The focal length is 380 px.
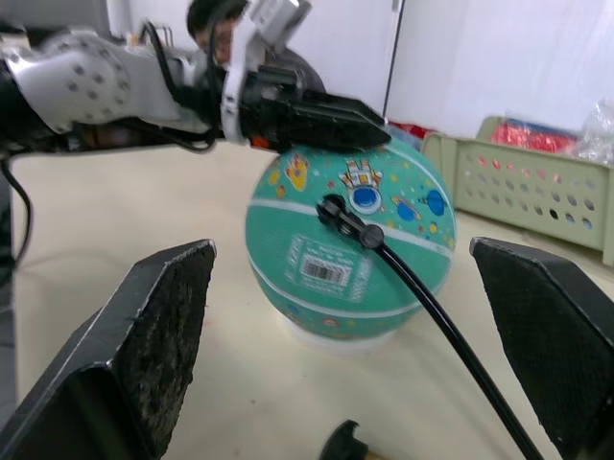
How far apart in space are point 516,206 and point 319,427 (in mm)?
406

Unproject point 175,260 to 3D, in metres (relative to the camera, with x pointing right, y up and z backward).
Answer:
(-0.027, -0.007, -0.077)

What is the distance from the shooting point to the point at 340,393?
0.263 meters

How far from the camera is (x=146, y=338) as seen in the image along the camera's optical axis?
6.2cm

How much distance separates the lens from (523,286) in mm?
78

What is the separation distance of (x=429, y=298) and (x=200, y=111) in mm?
211

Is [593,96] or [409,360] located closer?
[409,360]

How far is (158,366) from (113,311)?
0.51 inches

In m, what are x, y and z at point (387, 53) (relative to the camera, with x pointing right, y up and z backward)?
(0.220, 0.469, -0.997)

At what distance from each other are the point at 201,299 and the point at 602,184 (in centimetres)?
50.4

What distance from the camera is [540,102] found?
704 mm

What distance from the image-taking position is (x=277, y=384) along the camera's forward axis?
265mm

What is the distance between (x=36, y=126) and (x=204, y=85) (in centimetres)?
11.8

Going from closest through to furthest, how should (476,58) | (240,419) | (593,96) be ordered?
(240,419) < (593,96) < (476,58)

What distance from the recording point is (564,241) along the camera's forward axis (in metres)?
0.481

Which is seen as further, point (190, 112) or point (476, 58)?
point (476, 58)

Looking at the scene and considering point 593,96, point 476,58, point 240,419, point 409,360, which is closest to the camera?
point 240,419

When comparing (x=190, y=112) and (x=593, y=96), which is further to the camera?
(x=593, y=96)

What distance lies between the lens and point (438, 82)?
0.869 m

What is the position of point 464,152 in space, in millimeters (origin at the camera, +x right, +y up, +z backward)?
(224, 104, -521)

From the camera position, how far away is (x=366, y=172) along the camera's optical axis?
0.258m

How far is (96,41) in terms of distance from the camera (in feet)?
0.794

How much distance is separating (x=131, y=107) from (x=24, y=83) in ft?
0.207
